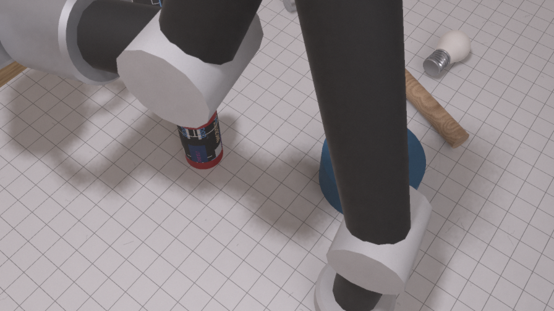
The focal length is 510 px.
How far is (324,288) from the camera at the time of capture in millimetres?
484

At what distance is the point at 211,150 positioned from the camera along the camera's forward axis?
57.0cm

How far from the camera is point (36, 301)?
51.2 centimetres

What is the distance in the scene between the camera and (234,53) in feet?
0.884

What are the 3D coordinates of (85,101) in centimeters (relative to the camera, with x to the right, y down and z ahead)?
(-24.5, -6.9, 65.0)

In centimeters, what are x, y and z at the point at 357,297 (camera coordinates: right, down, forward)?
(6.8, 12.1, 43.2)

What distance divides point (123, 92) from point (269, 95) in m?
0.189

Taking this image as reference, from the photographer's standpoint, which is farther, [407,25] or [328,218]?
[407,25]

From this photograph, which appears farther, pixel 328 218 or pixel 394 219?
pixel 328 218

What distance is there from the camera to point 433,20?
28.83 inches

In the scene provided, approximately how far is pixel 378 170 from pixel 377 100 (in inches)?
2.09

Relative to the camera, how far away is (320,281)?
0.488m

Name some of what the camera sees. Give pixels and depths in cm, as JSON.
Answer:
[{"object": "bulb", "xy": [447, 52], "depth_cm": 65.3}]

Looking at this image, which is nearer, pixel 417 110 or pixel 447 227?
pixel 447 227

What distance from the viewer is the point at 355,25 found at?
202 mm

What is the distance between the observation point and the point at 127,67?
0.275 meters

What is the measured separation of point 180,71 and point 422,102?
1.422 feet

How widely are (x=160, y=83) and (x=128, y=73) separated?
0.021 m
